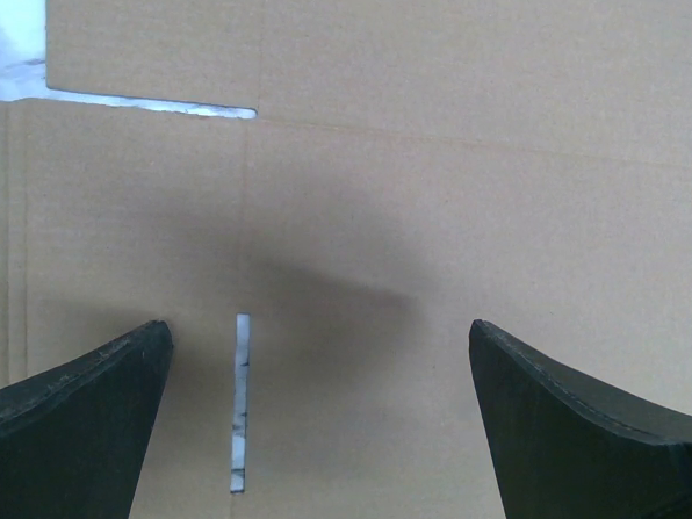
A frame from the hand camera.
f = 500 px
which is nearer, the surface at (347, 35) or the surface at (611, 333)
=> the surface at (347, 35)
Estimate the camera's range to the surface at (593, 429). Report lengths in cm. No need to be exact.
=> around 8 centimeters
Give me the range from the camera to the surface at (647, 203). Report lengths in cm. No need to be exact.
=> around 20 centimeters
